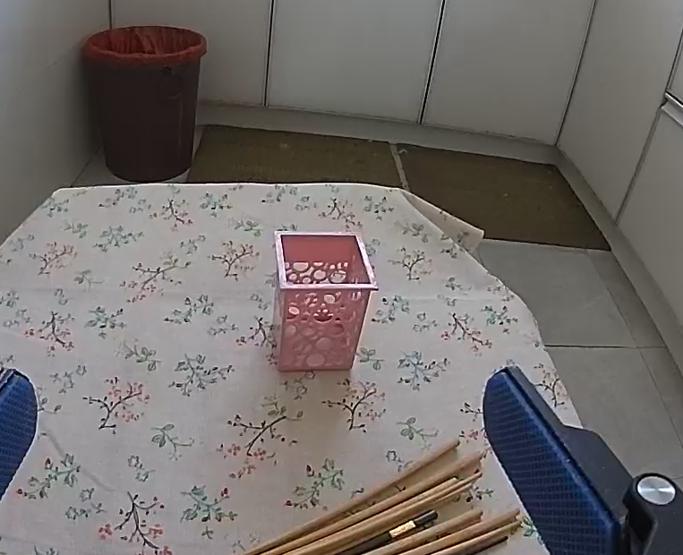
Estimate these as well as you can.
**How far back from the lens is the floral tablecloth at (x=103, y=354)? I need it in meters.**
0.460 m.

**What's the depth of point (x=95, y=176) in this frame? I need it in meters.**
1.137 m.

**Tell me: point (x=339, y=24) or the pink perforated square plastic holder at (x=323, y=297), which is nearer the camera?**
The pink perforated square plastic holder at (x=323, y=297).

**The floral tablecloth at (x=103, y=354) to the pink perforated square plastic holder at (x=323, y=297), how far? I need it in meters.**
0.206 m.

